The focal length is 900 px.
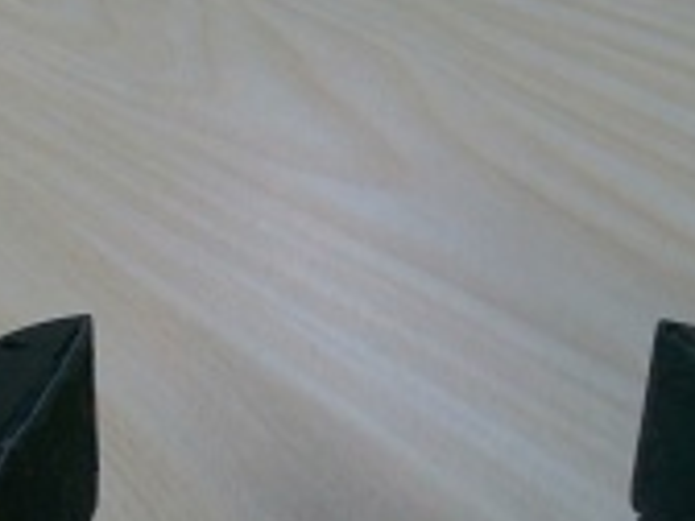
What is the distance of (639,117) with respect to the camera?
189 millimetres

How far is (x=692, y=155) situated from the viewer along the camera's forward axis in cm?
18.2

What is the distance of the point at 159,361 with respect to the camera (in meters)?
0.172

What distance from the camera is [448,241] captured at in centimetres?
17.8

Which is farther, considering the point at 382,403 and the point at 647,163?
the point at 647,163

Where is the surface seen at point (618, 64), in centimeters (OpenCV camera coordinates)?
(5.7, -4.2, 19.9)

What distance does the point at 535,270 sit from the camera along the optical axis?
0.171 meters

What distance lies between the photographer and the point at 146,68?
8.79 inches

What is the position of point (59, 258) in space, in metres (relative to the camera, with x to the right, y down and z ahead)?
(-0.062, 0.000, 0.191)

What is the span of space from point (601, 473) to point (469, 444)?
0.022 metres

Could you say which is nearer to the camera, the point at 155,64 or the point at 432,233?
the point at 432,233

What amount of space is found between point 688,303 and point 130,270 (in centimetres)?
10.8

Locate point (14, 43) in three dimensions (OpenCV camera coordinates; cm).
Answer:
(-8.9, -5.8, 23.8)

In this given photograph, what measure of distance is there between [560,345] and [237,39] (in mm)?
114

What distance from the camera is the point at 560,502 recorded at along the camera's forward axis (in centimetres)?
14.5

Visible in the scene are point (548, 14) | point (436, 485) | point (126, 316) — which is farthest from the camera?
point (548, 14)

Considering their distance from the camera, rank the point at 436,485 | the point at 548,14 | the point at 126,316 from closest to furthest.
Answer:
the point at 436,485, the point at 126,316, the point at 548,14

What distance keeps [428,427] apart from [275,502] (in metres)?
0.029

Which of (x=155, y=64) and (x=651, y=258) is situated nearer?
(x=651, y=258)

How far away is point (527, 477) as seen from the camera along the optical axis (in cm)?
14.8

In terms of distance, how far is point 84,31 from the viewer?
0.775 ft

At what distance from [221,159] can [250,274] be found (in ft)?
0.110

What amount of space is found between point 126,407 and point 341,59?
97 mm
